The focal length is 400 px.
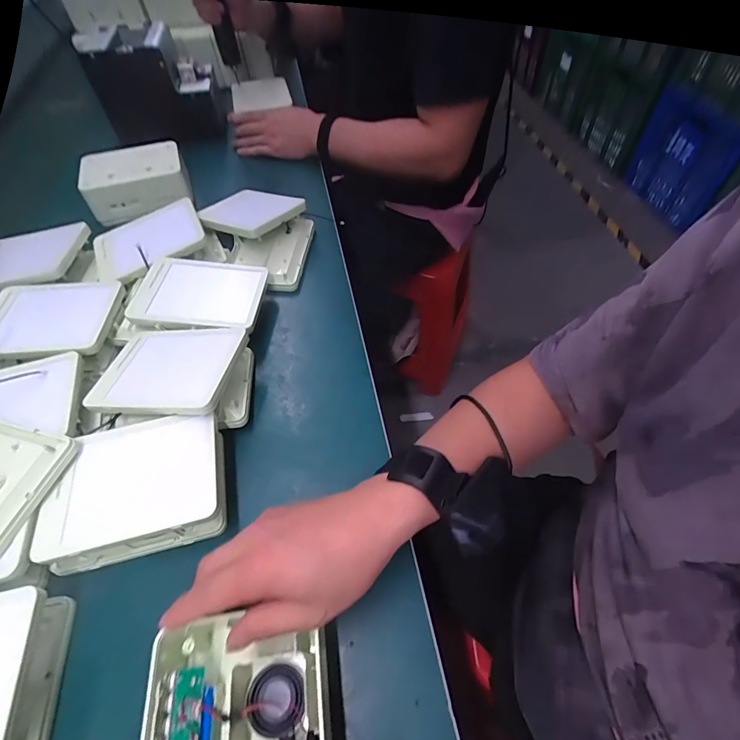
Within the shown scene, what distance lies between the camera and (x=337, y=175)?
2.523 feet

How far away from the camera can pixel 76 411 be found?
1.195 ft

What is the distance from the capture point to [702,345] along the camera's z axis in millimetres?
215

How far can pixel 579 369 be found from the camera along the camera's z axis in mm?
299

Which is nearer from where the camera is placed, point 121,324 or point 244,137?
point 121,324

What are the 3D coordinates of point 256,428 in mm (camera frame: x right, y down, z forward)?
(-112, 58, 397)

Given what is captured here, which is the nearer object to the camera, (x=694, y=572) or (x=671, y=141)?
(x=694, y=572)

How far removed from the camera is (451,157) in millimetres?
665

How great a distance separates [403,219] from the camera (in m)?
0.815

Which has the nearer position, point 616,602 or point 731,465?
point 731,465

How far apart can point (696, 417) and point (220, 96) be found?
882 millimetres

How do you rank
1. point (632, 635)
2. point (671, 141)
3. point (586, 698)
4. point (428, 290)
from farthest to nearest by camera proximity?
point (671, 141) → point (428, 290) → point (586, 698) → point (632, 635)

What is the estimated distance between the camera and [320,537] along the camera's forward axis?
0.247m

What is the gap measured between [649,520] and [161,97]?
2.887 ft

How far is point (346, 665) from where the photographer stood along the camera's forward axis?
11.30 inches

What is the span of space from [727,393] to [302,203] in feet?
1.612

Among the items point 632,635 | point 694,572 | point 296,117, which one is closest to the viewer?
point 694,572

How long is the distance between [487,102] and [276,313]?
15.08 inches

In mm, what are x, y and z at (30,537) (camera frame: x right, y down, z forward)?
(-254, 125, 300)

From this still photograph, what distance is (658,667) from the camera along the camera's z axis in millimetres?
241

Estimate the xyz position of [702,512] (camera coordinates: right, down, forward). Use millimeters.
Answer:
(187, 80, 225)

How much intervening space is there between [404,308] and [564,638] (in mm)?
765

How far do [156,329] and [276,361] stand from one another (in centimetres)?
13.0
